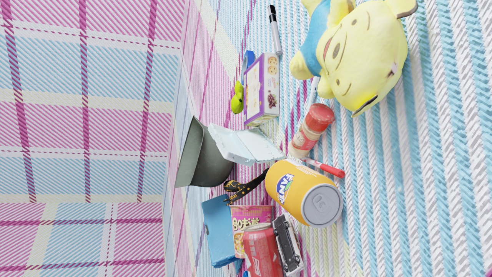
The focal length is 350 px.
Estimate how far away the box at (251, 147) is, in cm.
78.8
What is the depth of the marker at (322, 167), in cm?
59.0
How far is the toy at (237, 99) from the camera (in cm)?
94.1
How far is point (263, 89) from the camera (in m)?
0.818
